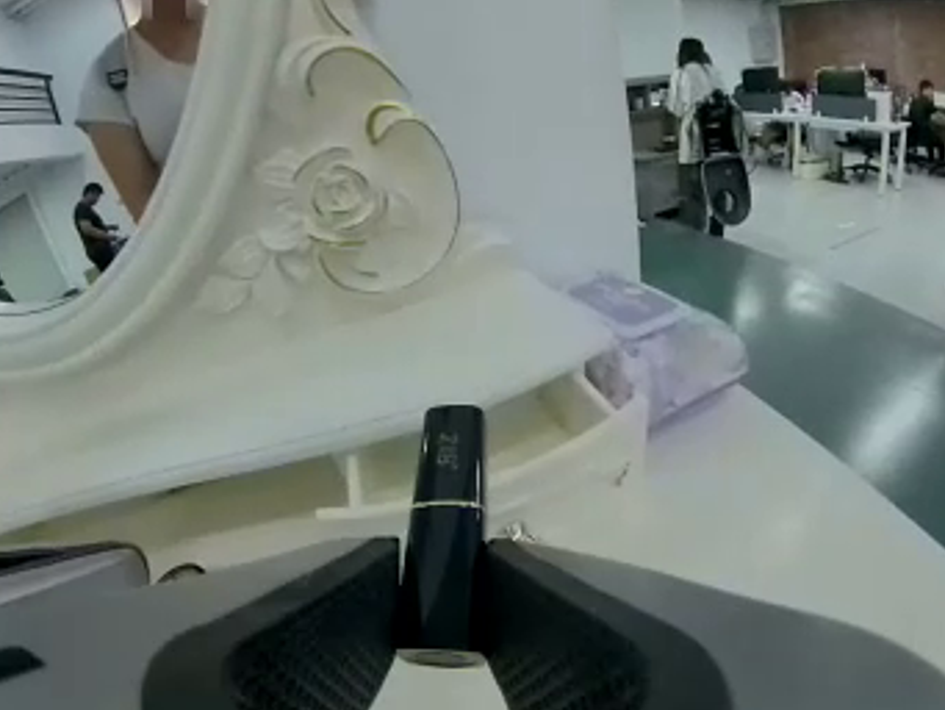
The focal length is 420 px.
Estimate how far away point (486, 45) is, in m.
0.285
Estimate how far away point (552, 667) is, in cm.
6.9
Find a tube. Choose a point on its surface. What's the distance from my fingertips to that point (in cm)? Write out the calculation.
Where the fingertips would meet: at (421, 533), depth ~ 10.7 cm
Tube: at (447, 514), depth ~ 11.3 cm
Ahead = object depth - fingertip depth = 11.3 - 10.7 = 0.6 cm
Right of the fingertips ~ 0.7 cm
Down from the fingertips ~ -0.3 cm
Total distance = sqrt(ahead**2 + right**2 + down**2) = sqrt(0.6**2 + 0.7**2 + (-0.3)**2) = 1.0 cm
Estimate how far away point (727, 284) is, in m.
2.073
